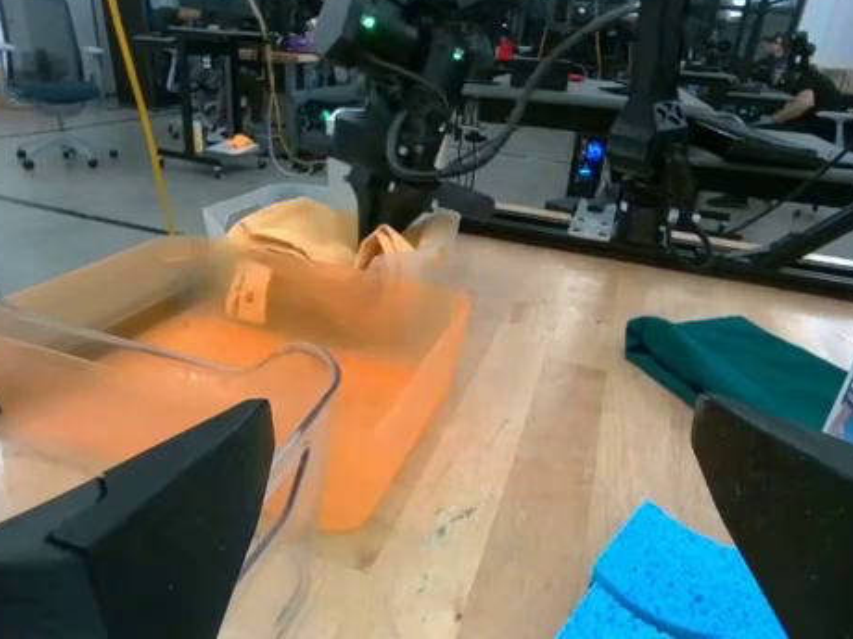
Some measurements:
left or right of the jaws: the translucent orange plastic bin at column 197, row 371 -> left
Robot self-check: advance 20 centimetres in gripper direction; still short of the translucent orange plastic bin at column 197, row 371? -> no
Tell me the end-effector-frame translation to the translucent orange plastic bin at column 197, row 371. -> 11.5 centimetres to the left, 6.5 centimetres down and 15.3 centimetres forward
